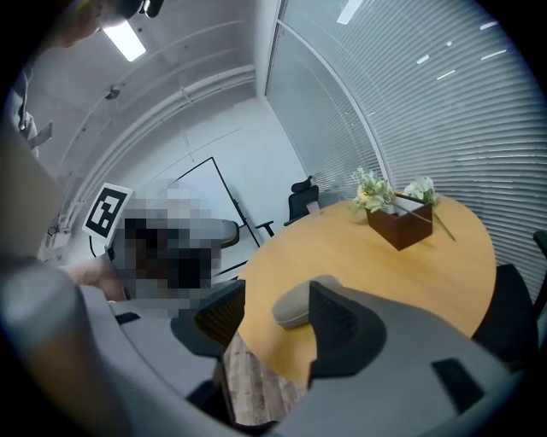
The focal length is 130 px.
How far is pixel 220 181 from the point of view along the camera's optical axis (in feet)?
4.44

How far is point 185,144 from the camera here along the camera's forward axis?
5.089 ft

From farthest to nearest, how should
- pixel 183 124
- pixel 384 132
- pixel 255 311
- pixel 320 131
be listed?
pixel 183 124
pixel 320 131
pixel 384 132
pixel 255 311

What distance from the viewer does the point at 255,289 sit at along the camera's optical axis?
1.334 ft

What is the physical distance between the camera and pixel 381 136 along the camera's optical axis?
0.52m

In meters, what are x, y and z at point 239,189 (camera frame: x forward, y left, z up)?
(1.705, 0.512, 0.406)

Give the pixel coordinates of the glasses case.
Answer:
(294,306)

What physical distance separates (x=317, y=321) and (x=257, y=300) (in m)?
0.34

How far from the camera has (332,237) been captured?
0.51 m

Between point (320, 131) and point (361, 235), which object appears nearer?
point (361, 235)

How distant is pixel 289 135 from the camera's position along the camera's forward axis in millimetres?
1501

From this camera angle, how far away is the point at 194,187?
4.396ft

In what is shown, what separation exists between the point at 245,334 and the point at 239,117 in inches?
89.70

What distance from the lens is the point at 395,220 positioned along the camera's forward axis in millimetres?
251

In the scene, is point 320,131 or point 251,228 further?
point 251,228

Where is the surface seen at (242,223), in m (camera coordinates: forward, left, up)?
(1.448, 0.399, -0.043)

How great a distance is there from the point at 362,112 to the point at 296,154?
1.18 metres

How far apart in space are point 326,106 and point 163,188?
7.611 ft
